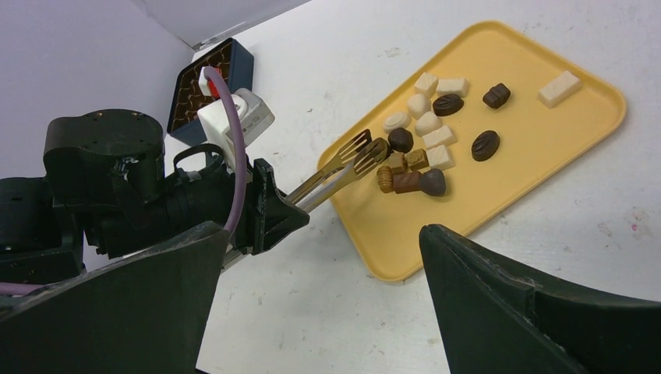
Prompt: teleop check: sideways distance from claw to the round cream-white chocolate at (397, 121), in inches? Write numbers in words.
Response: right four inches

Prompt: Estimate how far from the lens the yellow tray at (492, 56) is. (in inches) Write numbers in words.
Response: sixteen inches

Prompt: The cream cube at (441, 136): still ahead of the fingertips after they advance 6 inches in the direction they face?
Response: yes

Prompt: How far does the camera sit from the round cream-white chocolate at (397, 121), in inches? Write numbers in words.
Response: seventeen inches

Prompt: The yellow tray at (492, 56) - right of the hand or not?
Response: yes

